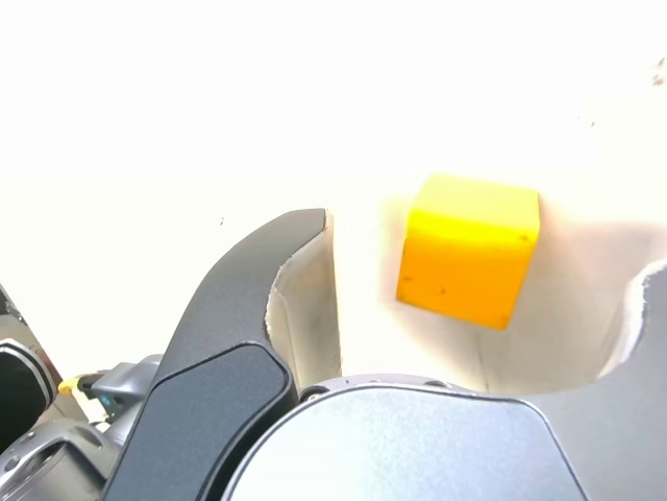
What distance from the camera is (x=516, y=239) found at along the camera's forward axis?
0.12 meters

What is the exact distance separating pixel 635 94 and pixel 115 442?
30.8 cm

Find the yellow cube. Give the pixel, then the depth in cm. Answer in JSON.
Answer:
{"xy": [468, 252], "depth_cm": 13.2}

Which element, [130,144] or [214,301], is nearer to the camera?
[214,301]

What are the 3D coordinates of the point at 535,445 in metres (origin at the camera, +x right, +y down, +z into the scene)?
(0.027, 0.025, 0.052)

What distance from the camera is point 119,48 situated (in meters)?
0.20

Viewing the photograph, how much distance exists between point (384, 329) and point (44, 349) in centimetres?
34.1

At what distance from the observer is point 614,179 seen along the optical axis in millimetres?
142

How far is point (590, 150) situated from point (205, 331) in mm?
141

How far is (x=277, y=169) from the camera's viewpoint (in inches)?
7.65

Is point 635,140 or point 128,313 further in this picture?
point 128,313

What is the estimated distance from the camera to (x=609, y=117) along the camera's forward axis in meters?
0.14

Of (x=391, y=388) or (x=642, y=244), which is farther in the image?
(x=642, y=244)

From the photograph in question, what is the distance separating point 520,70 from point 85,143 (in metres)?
0.23

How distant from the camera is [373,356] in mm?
223

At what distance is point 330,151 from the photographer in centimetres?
18.0

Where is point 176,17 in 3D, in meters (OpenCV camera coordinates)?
(-0.068, -0.104, 0.179)

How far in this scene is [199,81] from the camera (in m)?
0.19
